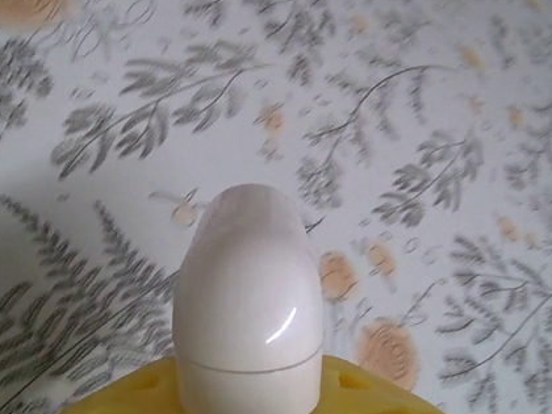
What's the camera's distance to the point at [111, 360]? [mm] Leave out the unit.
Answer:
145
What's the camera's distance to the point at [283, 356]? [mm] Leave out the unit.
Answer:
66
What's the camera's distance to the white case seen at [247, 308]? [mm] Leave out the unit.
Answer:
66
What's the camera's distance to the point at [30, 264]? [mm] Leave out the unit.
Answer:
143
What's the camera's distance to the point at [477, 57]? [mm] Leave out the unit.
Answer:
335
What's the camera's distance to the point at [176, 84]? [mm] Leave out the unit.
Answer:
196
